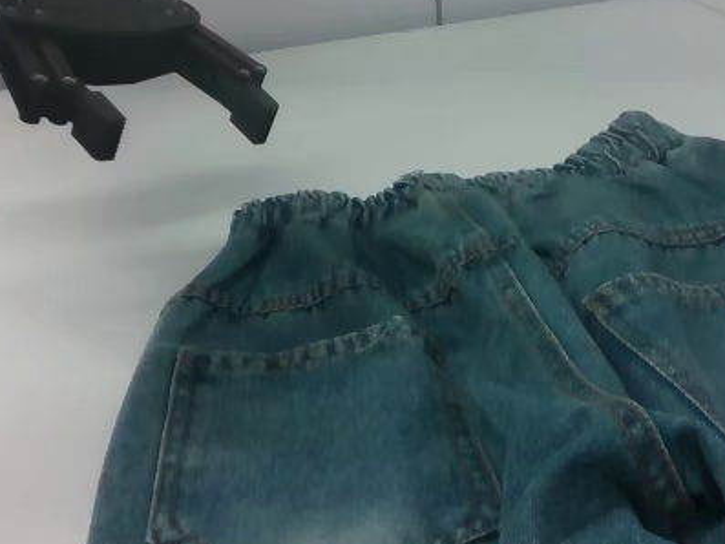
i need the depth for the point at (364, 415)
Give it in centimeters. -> 39.7 cm
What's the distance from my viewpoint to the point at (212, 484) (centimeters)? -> 37.4 cm
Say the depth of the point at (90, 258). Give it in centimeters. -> 54.7 cm
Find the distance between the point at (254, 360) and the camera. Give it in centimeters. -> 43.3 cm
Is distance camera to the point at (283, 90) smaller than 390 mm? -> no
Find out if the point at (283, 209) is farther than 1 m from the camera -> no
